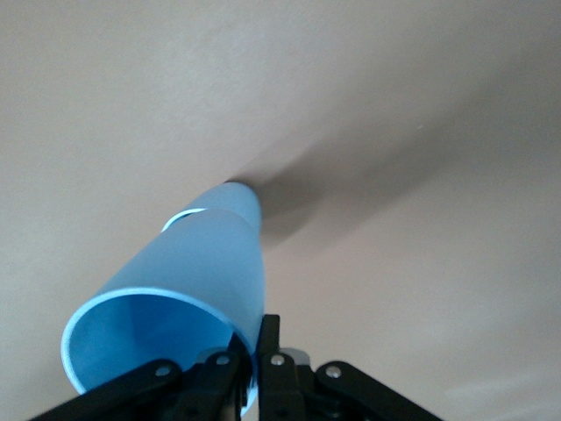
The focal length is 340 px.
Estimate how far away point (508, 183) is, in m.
0.330
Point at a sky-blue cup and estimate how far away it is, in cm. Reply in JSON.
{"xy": [189, 291], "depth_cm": 11.6}
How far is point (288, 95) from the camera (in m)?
0.319
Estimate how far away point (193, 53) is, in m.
0.313
